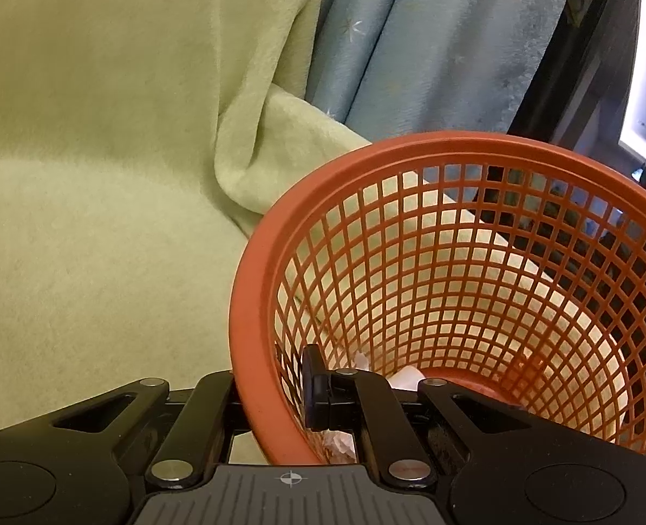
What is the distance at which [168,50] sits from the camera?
325mm

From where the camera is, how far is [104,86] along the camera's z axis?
310 millimetres

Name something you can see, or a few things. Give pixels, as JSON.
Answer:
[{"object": "orange mesh basket", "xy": [481, 293]}]

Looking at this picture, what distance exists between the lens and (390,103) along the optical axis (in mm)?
464

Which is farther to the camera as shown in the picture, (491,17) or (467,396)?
(491,17)

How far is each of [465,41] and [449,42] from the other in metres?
0.024

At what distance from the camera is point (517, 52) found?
0.363 meters

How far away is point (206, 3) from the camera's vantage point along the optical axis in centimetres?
31.4

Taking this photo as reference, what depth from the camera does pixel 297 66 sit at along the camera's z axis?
40.1 centimetres

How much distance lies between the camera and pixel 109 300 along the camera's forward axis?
26.1 cm

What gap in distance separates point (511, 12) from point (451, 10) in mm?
77

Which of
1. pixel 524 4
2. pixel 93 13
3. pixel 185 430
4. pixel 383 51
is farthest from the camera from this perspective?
pixel 383 51

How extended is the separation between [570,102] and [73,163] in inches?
22.17

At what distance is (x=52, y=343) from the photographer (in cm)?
21.3

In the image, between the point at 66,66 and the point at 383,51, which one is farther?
the point at 383,51

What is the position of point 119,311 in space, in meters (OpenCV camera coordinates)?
(-0.143, 0.037, 0.260)

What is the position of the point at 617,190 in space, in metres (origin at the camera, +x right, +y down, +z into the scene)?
(0.117, -0.026, 0.125)

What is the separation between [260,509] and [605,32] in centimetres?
59.0
